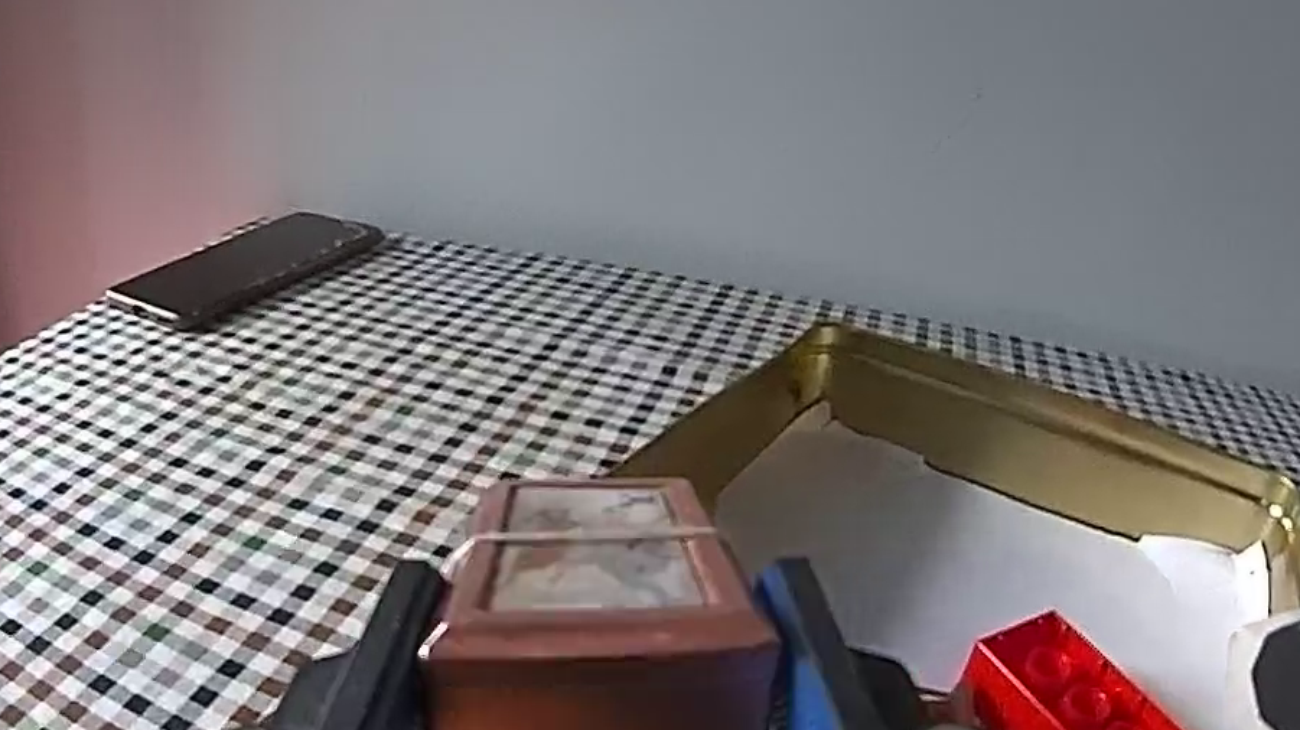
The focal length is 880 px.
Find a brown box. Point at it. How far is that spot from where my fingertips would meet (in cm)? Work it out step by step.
Where the fingertips would meet: pixel (598, 586), depth ≈ 13.1 cm
Brown box: pixel (605, 644), depth ≈ 9.5 cm
Forward = object depth − fingertip depth = 9.5 − 13.1 = -3.6 cm
Right of the fingertips ≈ 0.1 cm
Down from the fingertips ≈ -0.3 cm
Total distance = √(forward² + right² + down²) = √((-3.6)² + 0.1² + (-0.3)²) = 3.6 cm
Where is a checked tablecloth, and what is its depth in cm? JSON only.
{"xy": [49, 528], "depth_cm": 24.7}
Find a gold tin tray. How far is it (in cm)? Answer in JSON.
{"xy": [1023, 406], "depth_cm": 28.9}
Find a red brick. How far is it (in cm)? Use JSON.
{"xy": [1081, 701], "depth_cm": 18.0}
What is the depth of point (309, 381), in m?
0.355
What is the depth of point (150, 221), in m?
0.624
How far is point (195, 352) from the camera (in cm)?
36.9
